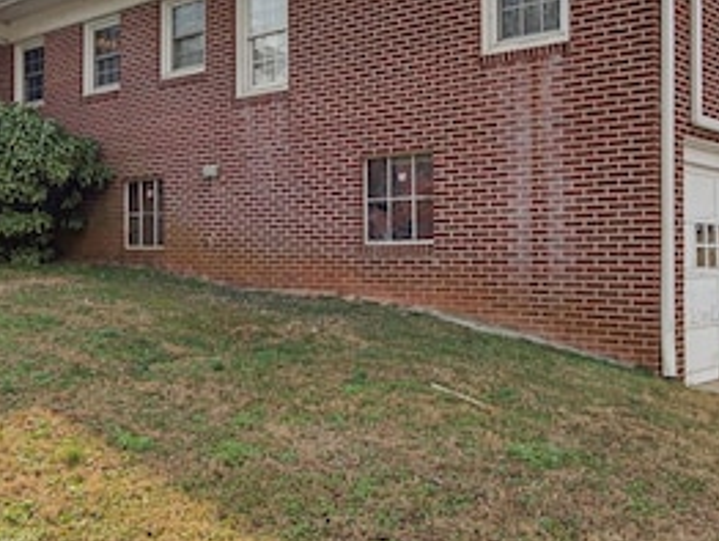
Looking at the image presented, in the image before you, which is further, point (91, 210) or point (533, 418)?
point (91, 210)

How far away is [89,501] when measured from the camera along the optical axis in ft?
12.8

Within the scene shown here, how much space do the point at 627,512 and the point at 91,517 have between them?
2.47m

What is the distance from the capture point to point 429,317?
9235 millimetres

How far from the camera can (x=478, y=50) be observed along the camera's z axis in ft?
29.6

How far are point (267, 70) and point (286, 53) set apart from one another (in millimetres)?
395

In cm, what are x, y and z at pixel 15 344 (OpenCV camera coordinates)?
(-231, 49, 628)

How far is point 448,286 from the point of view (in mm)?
9347

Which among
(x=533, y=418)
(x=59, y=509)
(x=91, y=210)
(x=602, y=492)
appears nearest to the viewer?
(x=59, y=509)

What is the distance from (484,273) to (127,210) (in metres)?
5.76

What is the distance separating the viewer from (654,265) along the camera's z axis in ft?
26.6

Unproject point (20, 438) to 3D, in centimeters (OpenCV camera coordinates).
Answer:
(-161, 79, 451)

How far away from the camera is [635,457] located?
5556 millimetres

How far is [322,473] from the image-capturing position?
4.52 meters

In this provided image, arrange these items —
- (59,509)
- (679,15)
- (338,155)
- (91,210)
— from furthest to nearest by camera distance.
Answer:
(91,210)
(338,155)
(679,15)
(59,509)

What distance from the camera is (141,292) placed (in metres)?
9.47

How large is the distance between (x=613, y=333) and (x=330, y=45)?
4.25 m

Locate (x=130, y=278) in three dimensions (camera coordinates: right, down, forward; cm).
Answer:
(-269, 8, 1102)

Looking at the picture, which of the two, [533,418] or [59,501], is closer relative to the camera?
[59,501]

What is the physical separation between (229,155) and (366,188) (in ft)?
6.99

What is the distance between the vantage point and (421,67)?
31.0 feet

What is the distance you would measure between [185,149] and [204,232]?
43.2 inches

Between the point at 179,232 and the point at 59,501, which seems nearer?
the point at 59,501
